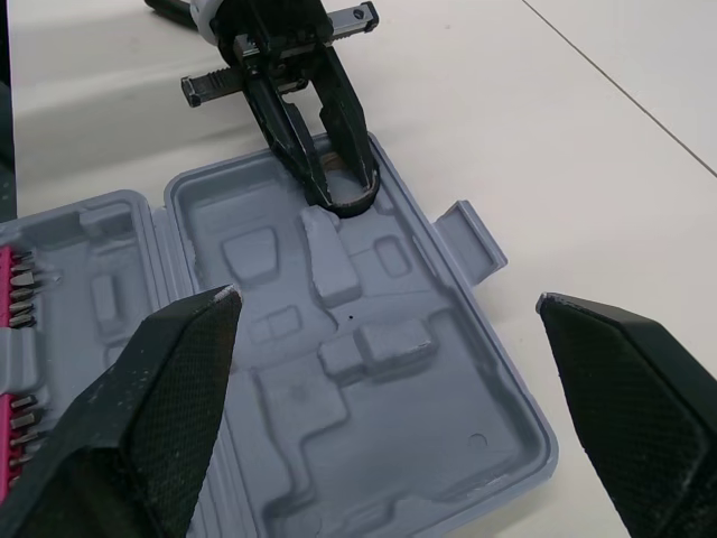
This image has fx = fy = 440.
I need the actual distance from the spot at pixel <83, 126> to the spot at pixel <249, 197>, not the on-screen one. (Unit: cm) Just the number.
13.0

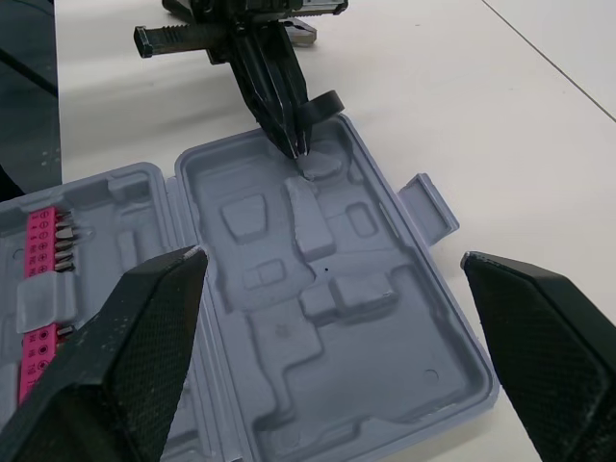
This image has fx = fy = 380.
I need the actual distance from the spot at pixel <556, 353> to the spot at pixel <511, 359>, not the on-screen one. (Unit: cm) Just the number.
1.5

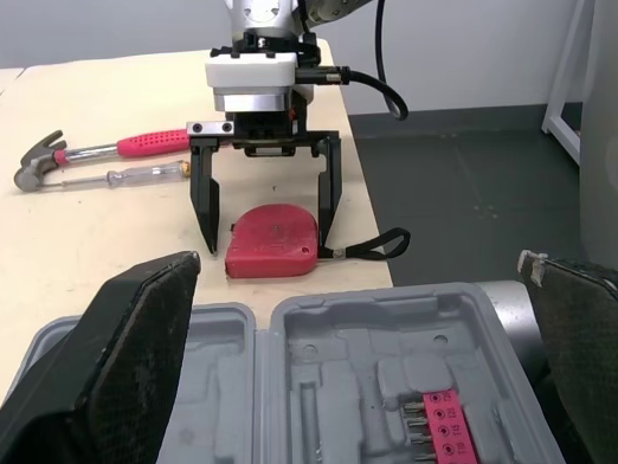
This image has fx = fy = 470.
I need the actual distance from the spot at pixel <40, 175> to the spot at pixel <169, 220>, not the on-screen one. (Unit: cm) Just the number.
13.3

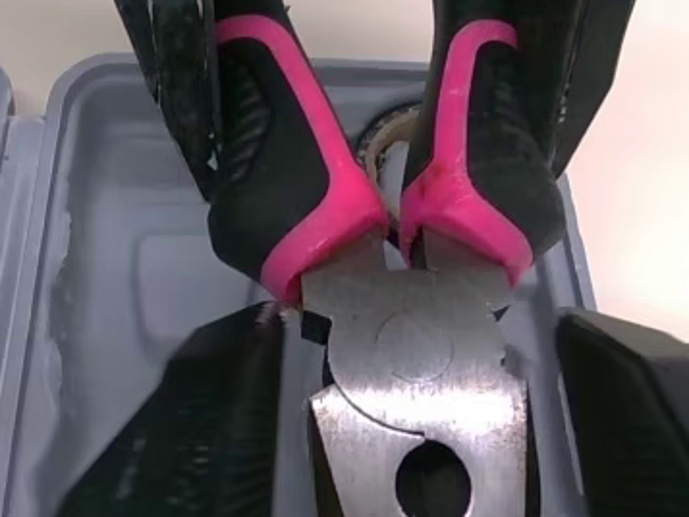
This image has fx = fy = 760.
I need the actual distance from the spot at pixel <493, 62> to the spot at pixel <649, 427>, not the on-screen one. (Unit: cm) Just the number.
5.3

